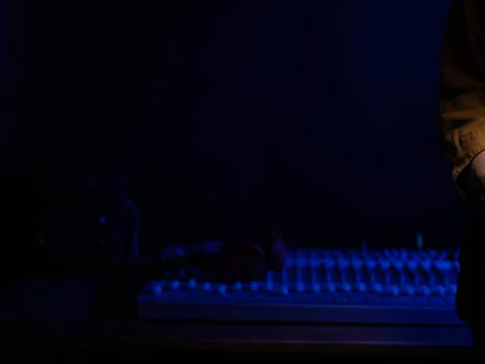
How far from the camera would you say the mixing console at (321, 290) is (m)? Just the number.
2.29

